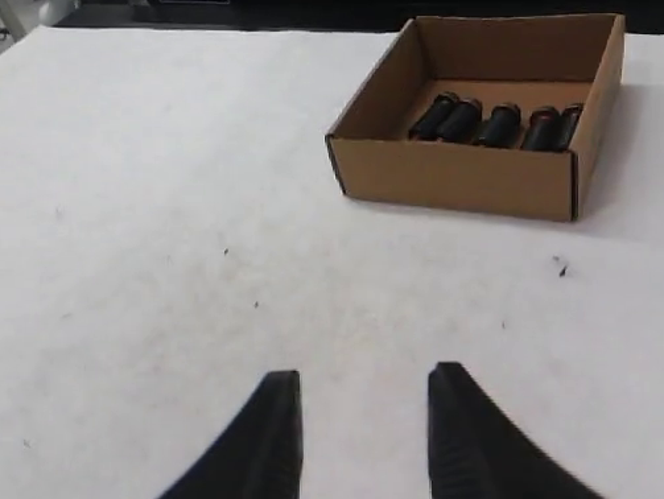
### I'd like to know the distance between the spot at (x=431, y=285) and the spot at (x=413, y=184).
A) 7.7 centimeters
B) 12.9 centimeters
A

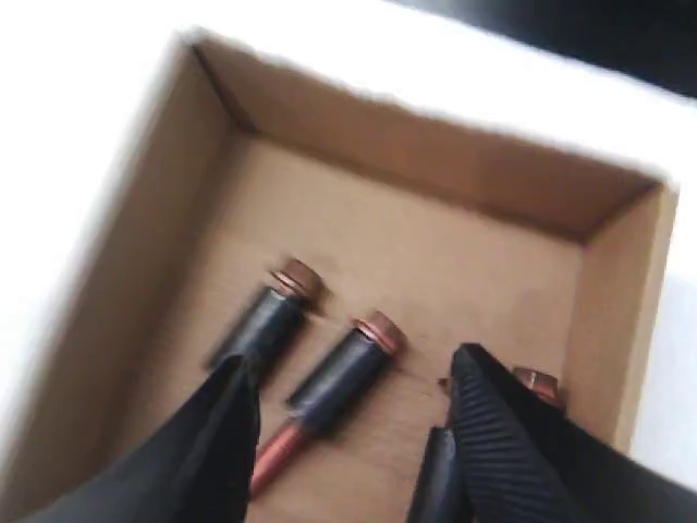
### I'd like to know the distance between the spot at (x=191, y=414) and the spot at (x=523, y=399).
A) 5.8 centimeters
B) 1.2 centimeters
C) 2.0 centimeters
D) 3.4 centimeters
A

